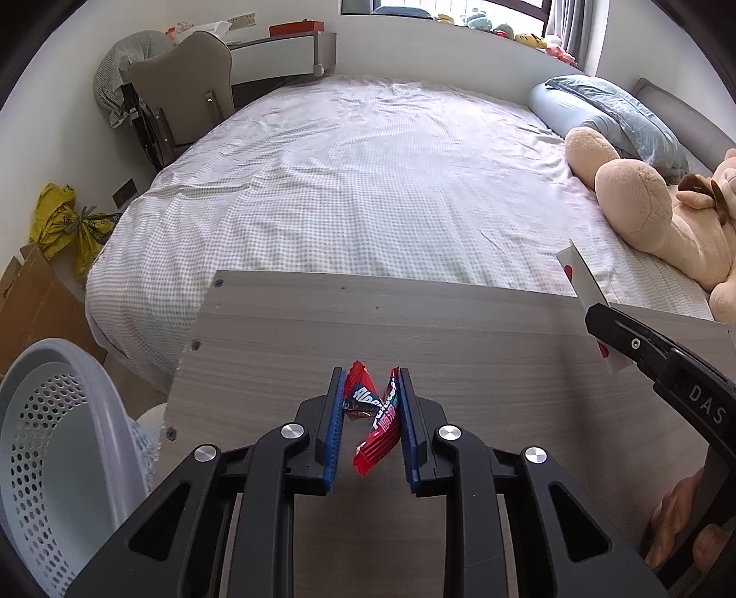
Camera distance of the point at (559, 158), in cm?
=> Depth: 60.6 cm.
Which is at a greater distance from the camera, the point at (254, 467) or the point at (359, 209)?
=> The farther one is the point at (359, 209).
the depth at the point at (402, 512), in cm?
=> 10.7 cm from the camera.
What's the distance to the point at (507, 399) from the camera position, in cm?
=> Somewhere near 13.8 cm.
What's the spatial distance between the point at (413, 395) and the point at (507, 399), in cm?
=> Just about 7.5 cm.
